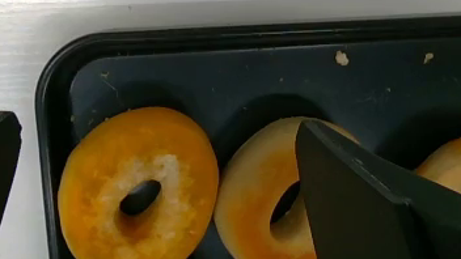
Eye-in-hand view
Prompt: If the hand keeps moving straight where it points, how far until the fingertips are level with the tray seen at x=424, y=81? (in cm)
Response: 11.5 cm

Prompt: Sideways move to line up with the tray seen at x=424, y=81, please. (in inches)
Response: Right by 6.3 in

